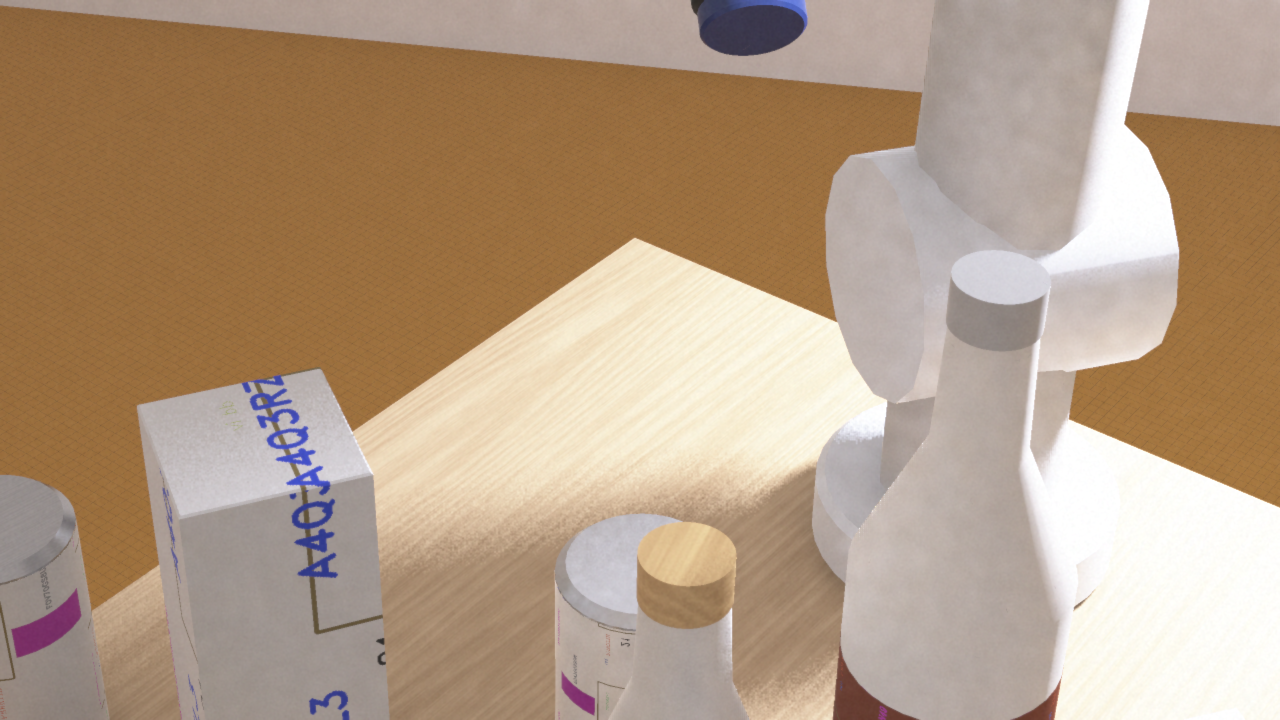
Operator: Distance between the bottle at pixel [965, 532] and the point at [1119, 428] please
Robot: about 168 centimeters
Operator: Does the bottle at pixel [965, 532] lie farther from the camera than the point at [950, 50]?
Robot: nope
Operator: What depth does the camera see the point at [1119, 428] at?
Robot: about 233 centimeters
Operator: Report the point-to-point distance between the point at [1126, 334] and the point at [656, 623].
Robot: about 34 centimeters
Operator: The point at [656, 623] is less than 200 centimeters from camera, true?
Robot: yep
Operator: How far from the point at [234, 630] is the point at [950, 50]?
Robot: about 35 centimeters
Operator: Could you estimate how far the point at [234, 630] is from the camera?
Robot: about 77 centimeters
